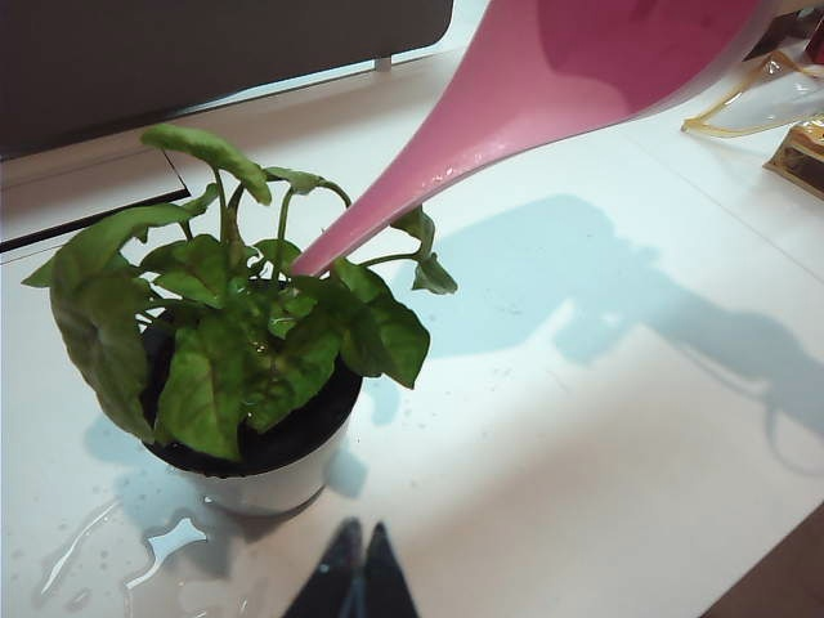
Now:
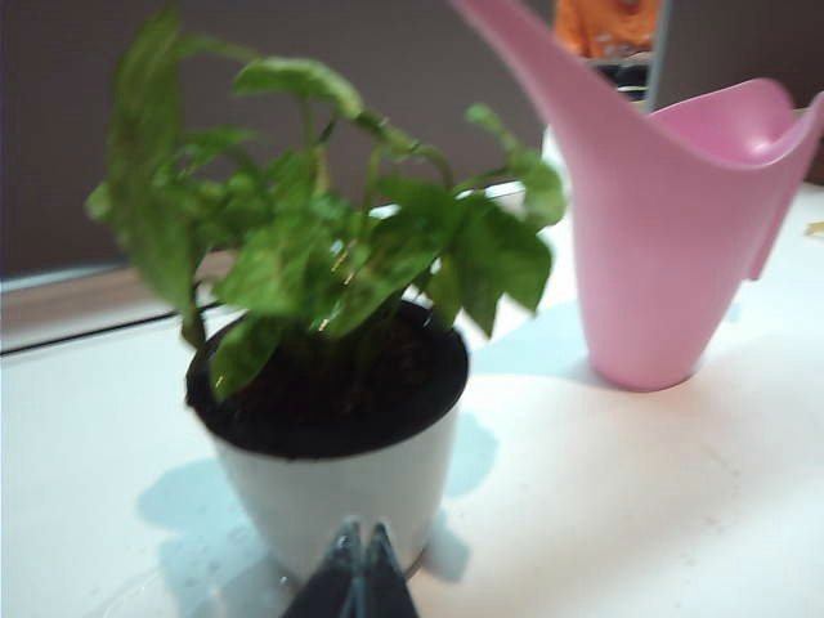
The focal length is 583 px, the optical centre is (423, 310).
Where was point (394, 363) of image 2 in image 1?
hidden
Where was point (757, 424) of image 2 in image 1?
[594, 347]
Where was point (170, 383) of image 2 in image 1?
hidden
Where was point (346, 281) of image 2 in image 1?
[266, 370]
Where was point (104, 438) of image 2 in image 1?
[34, 377]
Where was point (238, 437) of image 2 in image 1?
[182, 455]
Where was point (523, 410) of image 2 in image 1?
hidden
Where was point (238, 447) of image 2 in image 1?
[183, 464]
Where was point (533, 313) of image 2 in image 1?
[412, 383]
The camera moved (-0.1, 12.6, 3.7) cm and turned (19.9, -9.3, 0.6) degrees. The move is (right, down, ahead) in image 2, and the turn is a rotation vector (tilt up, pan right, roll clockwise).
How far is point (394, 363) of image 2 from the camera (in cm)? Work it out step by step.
Match in image 1: hidden, so can't triangulate
Depth by eye ≈ 29.1 cm
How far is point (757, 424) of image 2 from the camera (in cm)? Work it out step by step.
Match in image 1: (594, 347)
Lens distortion: small
With the camera's turn undone = (594, 347) rotated by (-19.9, 9.3, -0.6) degrees = (727, 572)
Parallax in y = 572 - 424 = 148 px
Pixels from centre = 572 - 310 = 262 px
Depth = (focal length · move down - pixels from centre · move ahead) / parallax = (583 · 12.6 - 262 · 3.7) / 148 = (7345.8 - 969.4) / 148 = 6376.4 / 148 = 43.1 cm
